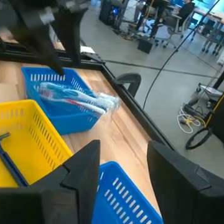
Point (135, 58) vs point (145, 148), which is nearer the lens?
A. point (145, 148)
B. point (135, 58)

A

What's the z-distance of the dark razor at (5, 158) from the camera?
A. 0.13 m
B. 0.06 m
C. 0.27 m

C

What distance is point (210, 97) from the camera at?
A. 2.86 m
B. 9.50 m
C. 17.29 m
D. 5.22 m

A

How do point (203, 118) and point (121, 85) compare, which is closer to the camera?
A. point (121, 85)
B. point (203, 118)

A

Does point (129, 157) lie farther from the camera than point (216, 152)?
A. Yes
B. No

B

